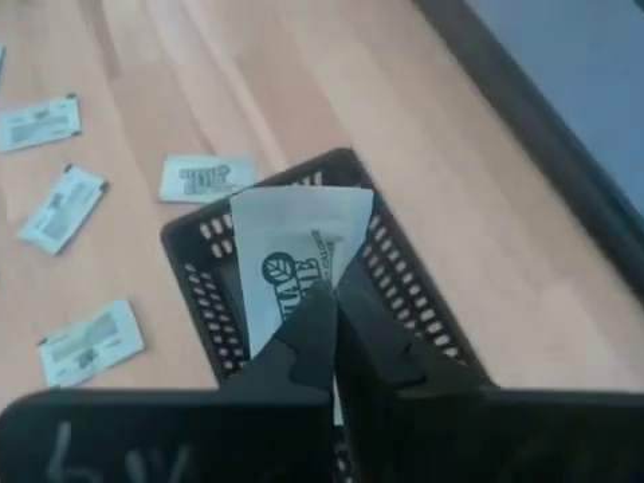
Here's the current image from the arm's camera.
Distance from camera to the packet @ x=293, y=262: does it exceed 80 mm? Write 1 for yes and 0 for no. 1
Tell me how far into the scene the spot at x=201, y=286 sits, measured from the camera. ~233 mm
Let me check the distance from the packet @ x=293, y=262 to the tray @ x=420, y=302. ~134 mm
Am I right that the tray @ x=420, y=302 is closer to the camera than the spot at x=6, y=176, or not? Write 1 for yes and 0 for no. 1
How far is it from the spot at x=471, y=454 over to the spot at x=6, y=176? ~345 mm
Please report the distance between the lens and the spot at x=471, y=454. ~43 mm
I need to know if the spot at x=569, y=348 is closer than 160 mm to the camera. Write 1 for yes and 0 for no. 0
